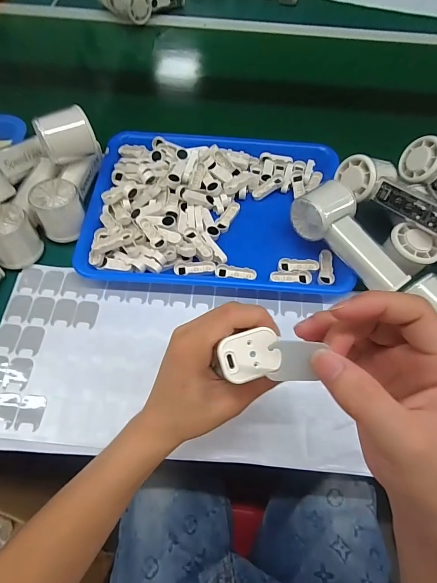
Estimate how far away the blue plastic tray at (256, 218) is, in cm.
44.8
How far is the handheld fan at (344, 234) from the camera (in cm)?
39.2
